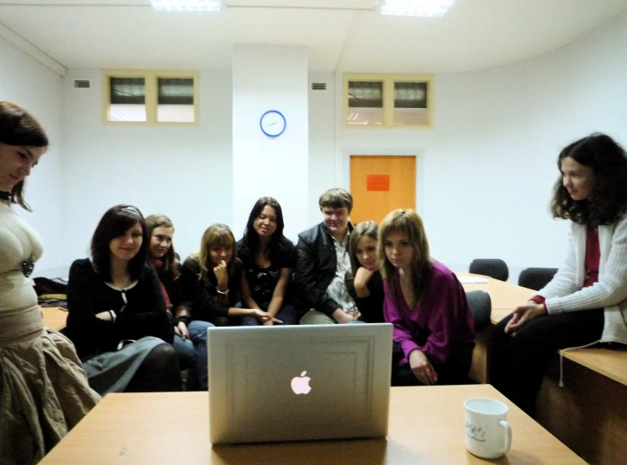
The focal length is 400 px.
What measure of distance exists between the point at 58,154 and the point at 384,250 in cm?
461

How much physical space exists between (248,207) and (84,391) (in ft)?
9.51

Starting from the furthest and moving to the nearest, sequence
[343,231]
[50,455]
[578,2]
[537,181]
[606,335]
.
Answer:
[537,181] → [578,2] → [343,231] → [606,335] → [50,455]

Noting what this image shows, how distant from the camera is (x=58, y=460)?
86cm

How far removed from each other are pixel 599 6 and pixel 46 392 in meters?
4.74

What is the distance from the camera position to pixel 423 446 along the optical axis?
36.3 inches

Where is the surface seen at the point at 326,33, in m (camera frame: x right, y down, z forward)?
(0.13, -1.94, 3.92)

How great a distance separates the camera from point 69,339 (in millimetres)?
1844

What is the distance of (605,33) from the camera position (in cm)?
379

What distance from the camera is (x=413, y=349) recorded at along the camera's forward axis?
1.76m

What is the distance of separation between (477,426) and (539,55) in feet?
16.1

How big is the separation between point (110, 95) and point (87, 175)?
103 centimetres

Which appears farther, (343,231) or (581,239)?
(343,231)

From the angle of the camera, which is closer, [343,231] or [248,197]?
[343,231]

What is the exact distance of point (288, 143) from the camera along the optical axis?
4281mm

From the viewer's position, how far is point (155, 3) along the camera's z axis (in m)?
3.36

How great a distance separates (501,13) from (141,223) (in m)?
3.53

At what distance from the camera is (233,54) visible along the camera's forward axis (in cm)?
420

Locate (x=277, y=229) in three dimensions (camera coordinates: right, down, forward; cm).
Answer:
(-24, -2, 274)

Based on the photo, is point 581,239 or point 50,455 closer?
point 50,455

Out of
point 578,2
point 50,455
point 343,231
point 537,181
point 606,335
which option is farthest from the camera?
point 537,181

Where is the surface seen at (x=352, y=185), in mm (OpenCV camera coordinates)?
(501, -604, 5141)

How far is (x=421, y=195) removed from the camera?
518cm
